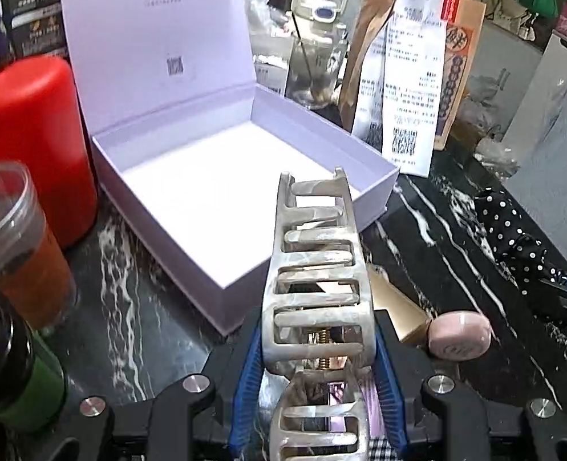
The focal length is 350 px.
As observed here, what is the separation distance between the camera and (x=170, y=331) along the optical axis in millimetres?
245

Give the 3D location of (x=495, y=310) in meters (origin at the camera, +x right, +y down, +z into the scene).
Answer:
(0.206, 0.080, 0.291)

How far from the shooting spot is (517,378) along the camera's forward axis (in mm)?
239

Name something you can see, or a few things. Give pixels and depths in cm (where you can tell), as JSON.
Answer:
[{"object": "pink round case", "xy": [461, 334], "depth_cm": 21.9}, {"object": "open lilac box", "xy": [179, 206], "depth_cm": 33.0}, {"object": "clear tumbler", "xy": [13, 252]}, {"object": "red canister", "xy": [30, 149], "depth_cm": 19.9}, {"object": "checked scrunchie", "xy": [393, 460]}]

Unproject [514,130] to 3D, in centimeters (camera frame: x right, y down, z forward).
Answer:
(125.1, -54.8, 155.2)

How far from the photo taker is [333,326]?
102 millimetres

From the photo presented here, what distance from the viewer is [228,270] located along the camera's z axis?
287 millimetres

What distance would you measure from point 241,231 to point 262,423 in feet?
0.559

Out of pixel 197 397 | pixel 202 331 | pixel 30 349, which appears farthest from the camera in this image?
pixel 202 331

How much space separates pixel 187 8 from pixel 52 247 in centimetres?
28.9

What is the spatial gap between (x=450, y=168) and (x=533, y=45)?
202.5 cm

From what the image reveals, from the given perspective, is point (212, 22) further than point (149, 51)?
Yes

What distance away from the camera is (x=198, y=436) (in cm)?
6.7

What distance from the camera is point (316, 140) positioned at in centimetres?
39.4

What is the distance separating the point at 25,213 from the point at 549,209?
1036 millimetres

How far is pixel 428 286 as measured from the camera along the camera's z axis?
12.01 inches

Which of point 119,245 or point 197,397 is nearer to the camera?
point 197,397

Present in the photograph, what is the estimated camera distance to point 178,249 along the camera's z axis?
233 millimetres
